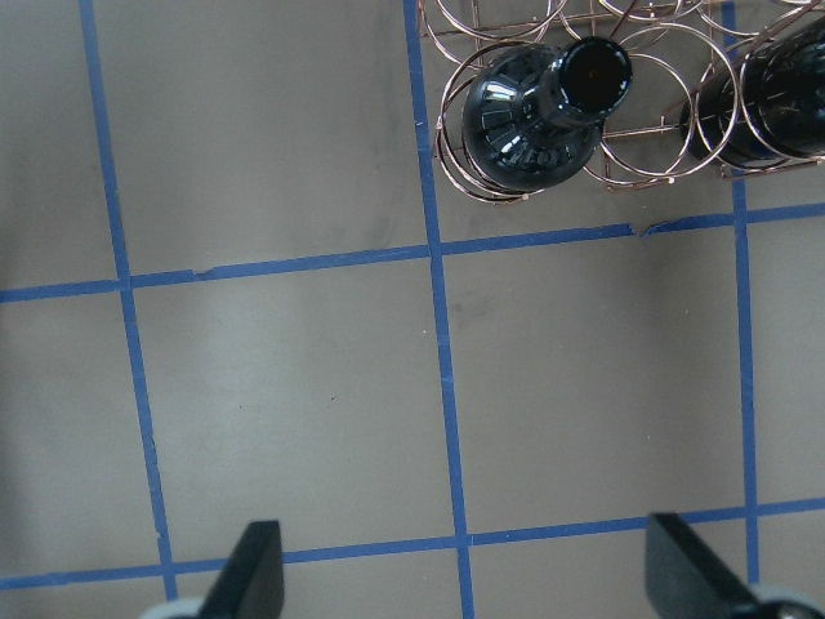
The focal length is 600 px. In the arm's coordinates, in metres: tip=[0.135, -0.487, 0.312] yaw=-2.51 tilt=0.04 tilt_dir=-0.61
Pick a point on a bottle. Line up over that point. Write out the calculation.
Bottle: at (539, 103)
Going straight down, the gripper lands at: (437, 361)
Gap right in the picture ≈ 0.040 m
Gap up in the picture ≈ 0.139 m
Picture right, in the arm's axes = (cos(yaw), sin(yaw)) = (cos(-2.51), sin(-2.51)) = (-0.807, -0.590)
Picture up, in the arm's axes = (-sin(yaw), cos(yaw)) = (0.590, -0.807)
Move = gap right × picture right + gap up × picture up = 0.040 × (-0.807, -0.590) + 0.139 × (0.590, -0.807) = (0.050, -0.136) m
New position = tip + move = (0.135, -0.487) + (0.050, -0.136) = (0.185, -0.623) m
Distance to move = √(0.050² + (-0.136)²) = 0.145 m
Lined up before the move (within 0.02 m)? 0.145 ≥ 0.02, so no
